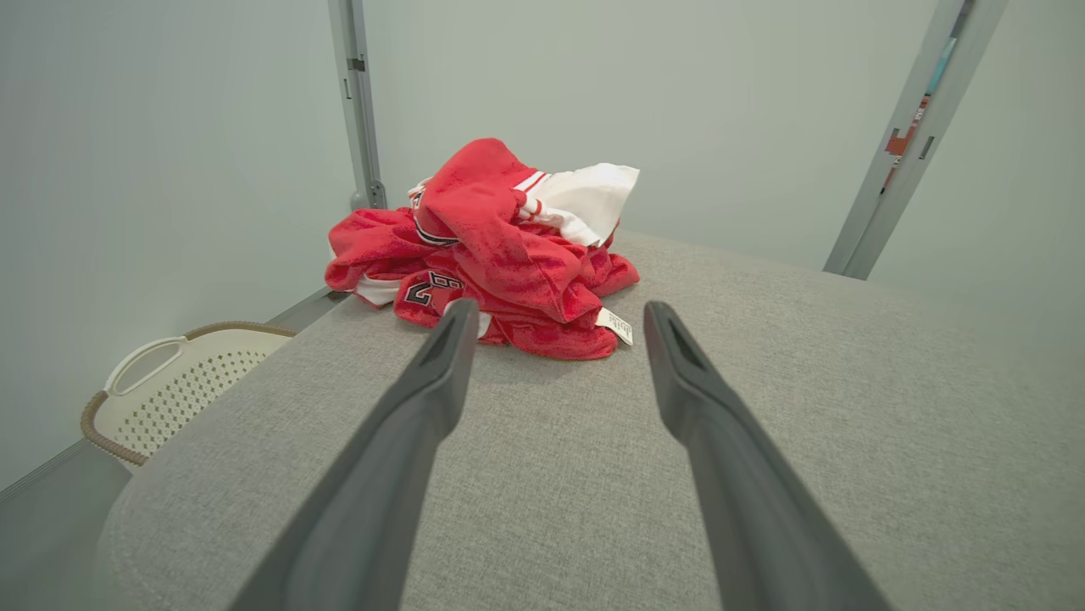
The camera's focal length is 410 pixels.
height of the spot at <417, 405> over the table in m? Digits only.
0.149
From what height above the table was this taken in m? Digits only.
0.209
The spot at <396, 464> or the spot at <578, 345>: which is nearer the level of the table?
spot at <578, 345>
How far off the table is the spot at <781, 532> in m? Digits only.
0.152
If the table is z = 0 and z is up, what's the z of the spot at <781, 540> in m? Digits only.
0.152
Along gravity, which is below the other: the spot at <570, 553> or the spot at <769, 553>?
spot at <570, 553>
